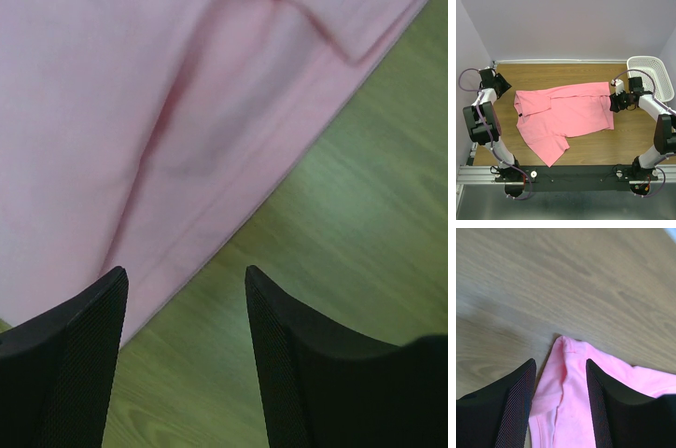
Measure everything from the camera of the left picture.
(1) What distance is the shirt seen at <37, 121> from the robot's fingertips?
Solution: Something like 0.116 m.
